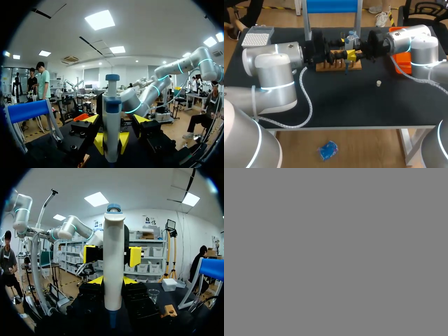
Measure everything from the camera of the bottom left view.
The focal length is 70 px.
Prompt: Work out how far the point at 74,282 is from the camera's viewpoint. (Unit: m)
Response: 1.927 m

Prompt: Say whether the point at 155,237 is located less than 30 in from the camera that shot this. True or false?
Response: false

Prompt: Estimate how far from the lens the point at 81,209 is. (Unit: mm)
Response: 2442 mm

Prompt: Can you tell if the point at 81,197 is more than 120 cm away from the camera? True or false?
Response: true

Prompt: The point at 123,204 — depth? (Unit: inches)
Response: 84.4 in

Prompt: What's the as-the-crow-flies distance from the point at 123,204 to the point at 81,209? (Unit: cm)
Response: 160.8 cm

